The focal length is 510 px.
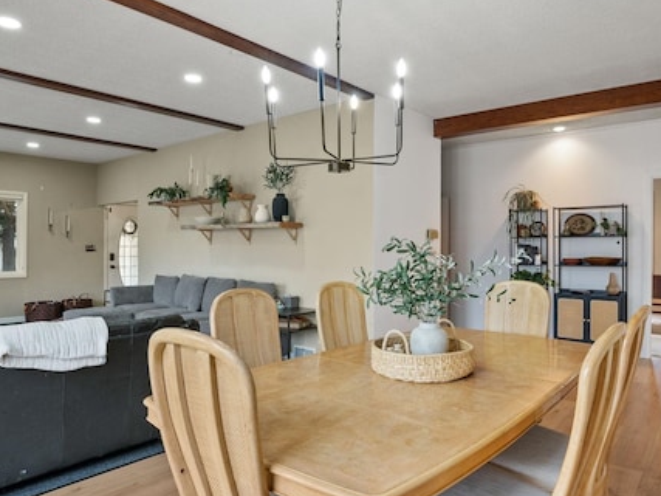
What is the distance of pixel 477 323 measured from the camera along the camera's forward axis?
21.4 feet

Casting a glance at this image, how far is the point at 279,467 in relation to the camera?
1187mm

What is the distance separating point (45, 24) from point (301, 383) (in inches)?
114

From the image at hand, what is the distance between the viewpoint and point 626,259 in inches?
215

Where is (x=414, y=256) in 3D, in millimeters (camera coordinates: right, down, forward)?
(324, 33, 1948)

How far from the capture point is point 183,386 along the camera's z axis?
1.21 meters

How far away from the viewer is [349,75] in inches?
162

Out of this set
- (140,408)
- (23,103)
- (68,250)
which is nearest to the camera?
(140,408)

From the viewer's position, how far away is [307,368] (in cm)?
210

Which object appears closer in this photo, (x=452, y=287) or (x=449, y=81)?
(x=452, y=287)

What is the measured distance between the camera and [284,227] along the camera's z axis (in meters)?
5.32

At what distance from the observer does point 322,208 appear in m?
5.28

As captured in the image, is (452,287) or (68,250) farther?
(68,250)

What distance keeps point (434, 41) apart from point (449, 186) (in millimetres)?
3521

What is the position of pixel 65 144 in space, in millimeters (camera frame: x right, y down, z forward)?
(-3641, -1417, 7105)

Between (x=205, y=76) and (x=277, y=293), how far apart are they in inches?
97.3

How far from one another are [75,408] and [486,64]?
140 inches

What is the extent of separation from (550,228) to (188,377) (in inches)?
223

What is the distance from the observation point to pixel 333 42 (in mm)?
3468

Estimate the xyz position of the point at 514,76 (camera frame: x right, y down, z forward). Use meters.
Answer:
(1.50, -1.39, 4.09)

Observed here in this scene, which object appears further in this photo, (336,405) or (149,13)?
(149,13)

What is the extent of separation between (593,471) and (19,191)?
28.0 feet

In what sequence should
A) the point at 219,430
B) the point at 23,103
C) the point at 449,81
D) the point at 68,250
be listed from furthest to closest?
the point at 68,250 → the point at 23,103 → the point at 449,81 → the point at 219,430
